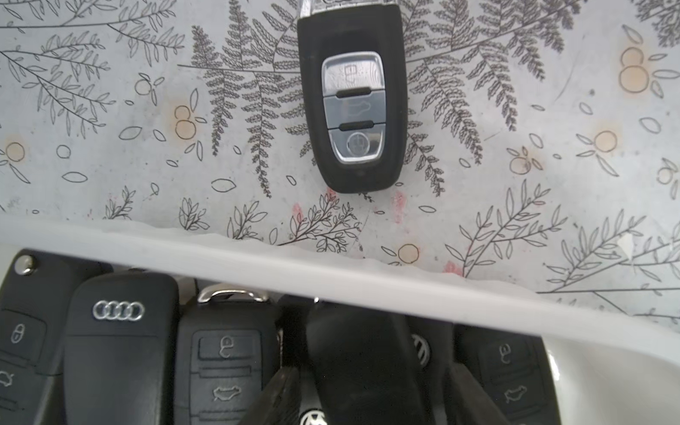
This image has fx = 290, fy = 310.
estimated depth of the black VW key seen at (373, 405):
0.083 meters
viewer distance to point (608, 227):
0.107 meters
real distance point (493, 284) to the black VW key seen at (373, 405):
0.067 meters
